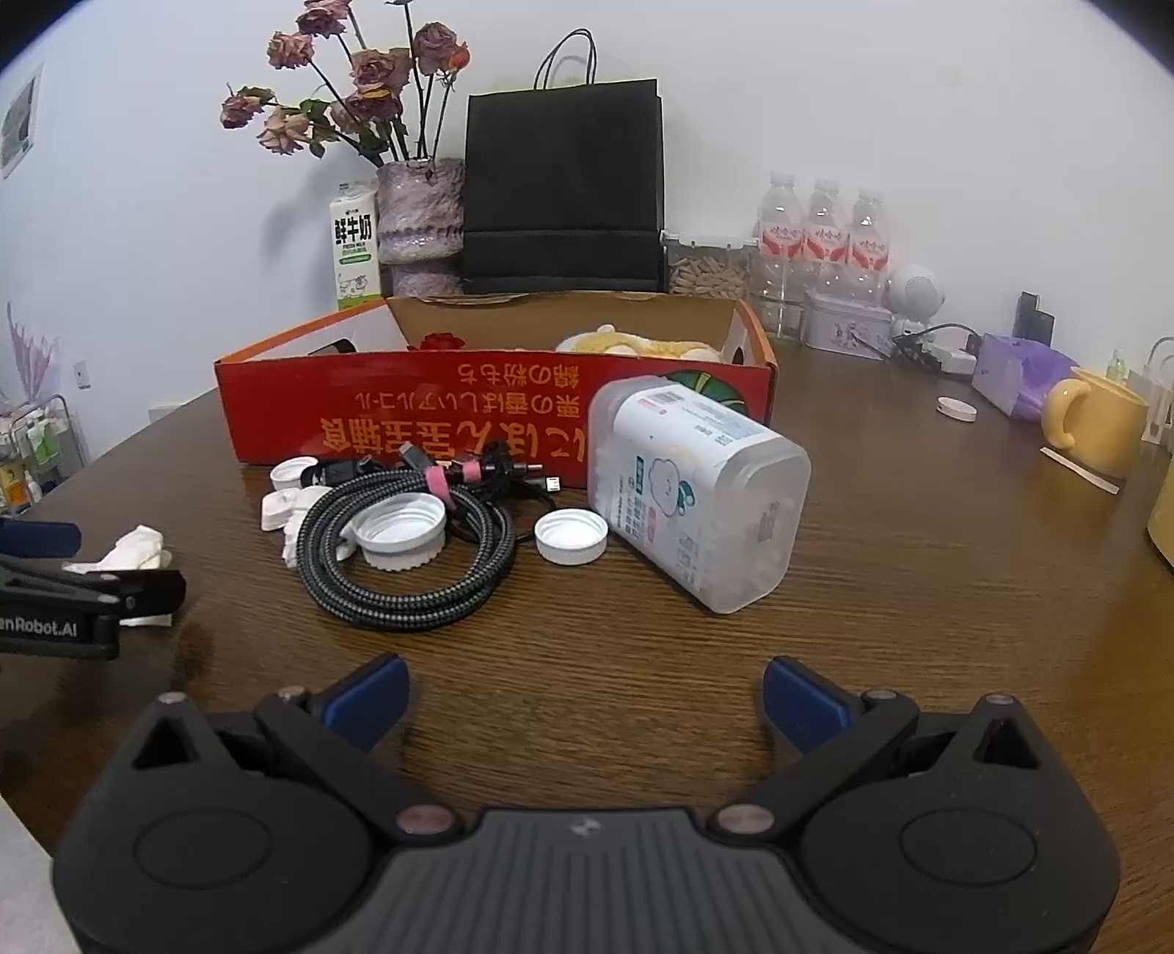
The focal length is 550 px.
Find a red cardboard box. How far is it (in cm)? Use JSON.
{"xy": [336, 385], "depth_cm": 27.0}
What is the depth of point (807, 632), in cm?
19.1
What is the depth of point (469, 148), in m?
0.577
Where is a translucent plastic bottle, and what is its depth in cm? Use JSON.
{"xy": [703, 488], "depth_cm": 17.5}
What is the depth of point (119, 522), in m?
0.263
